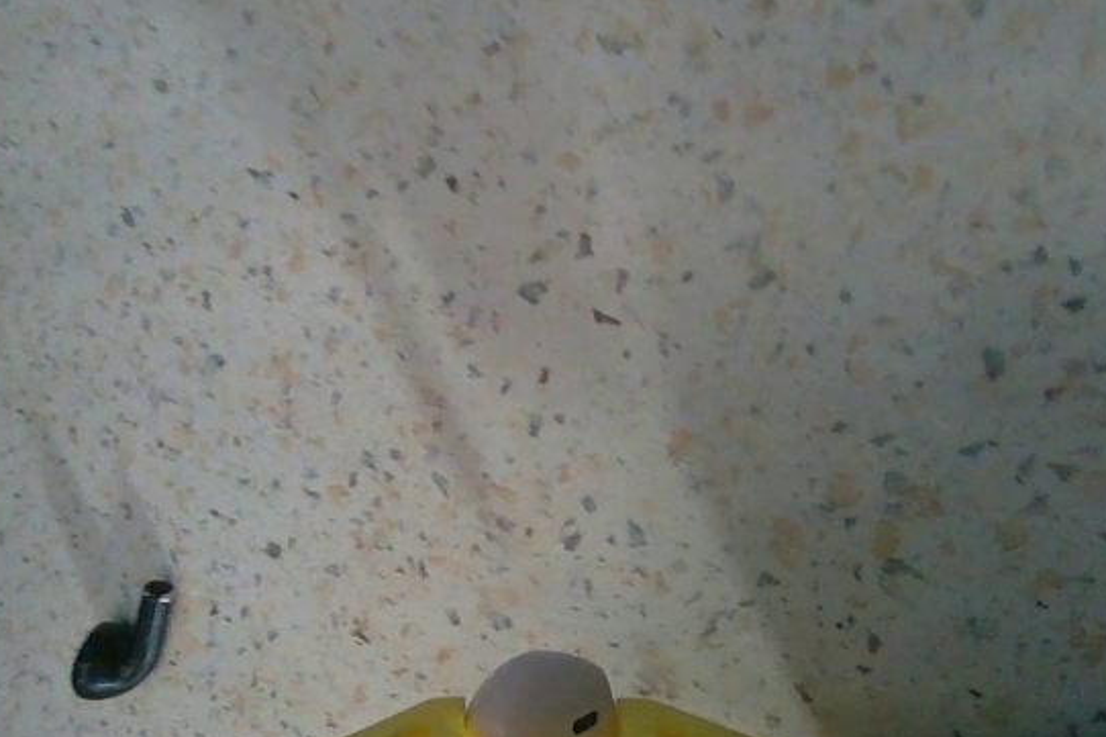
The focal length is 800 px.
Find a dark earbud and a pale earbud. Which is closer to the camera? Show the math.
Dark earbud: at (117, 652), depth ≈ 16.6 cm
Pale earbud: at (539, 719), depth ≈ 8.2 cm
Depths: 8.2 < 16.6
Answer: pale earbud
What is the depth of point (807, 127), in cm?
9.0
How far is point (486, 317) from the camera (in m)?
0.115
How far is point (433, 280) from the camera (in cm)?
12.0
